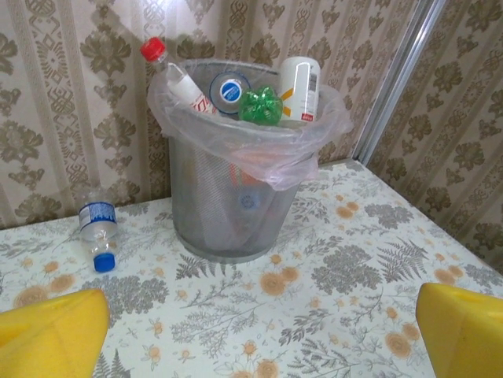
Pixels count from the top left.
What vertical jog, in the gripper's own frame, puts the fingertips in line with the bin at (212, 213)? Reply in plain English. The gripper's vertical error to the bin at (212, 213), expressed in its own frame, is 16.6 centimeters down.
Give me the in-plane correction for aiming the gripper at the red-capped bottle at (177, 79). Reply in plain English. In the wrist camera view, aligning the jaws with the red-capped bottle at (177, 79) takes a move of 10.5 centimeters to the left and 2.7 centimeters up.
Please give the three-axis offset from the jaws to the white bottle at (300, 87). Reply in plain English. Using the gripper's own axes, the move from the fingertips to the white bottle at (300, 87) is 6.7 centimeters to the right, 0.9 centimeters up and 41.8 centimeters forward.
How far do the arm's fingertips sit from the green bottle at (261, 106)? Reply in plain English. The green bottle at (261, 106) is located 34.5 centimeters from the end effector's fingertips.
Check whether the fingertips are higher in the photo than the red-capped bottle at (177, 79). No.
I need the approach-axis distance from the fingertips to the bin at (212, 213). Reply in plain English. Projected onto the approach axis, the distance from the fingertips to the bin at (212, 213) comes to 33.9 centimeters.
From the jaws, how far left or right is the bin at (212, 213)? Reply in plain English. Relative to the jaws, the side-to-side position of the bin at (212, 213) is 6.7 centimeters to the left.
